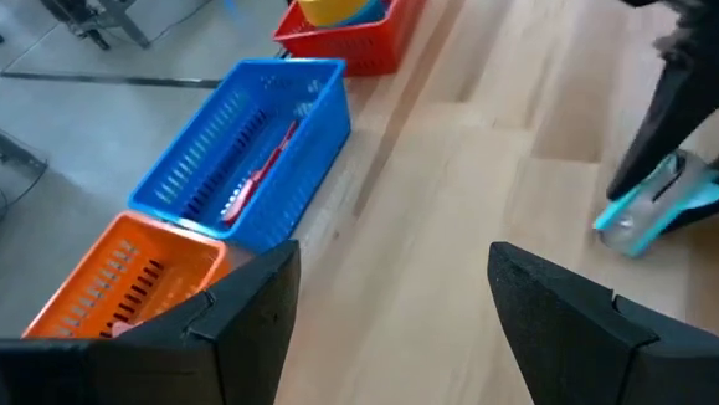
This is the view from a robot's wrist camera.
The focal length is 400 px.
[request] If I drew a straight line from pixel (61, 66) to pixel (404, 31), how long would it be in metres?
[reply] 4.183 m
[request] Range to pixel (266, 34) in metres?
[reply] 2.418 m
[request] how far away is pixel (502, 16) from pixel (88, 210)
Use metres.
[reply] 2.260 m
[request] Determine whether pixel (61, 66) is positioned farther from the camera than pixel (684, 237).
[reply] yes
[request] Checking: how far is pixel (404, 31) from my camera right now in metres?
[reply] 0.347 m
